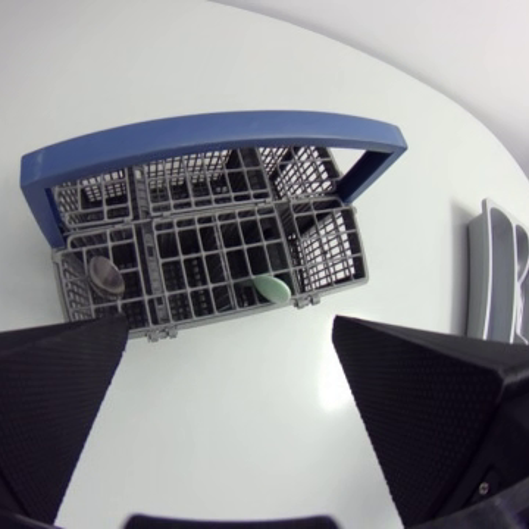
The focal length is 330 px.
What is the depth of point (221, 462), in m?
0.28
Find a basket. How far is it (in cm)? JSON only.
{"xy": [213, 221], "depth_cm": 22.8}
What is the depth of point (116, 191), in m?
0.23
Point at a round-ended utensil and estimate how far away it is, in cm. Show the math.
Location: (108, 272)
Edges: (88, 260), (123, 295)
Apparent size = sqrt((123 - 88)^2 + (295 - 260)^2) = 49 px
Real size ≈ 2.9 cm
Distance from the camera = focal length * real size / apparent size = 330 * 2.9 / 49 = 19.5 cm
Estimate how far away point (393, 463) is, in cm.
6.3
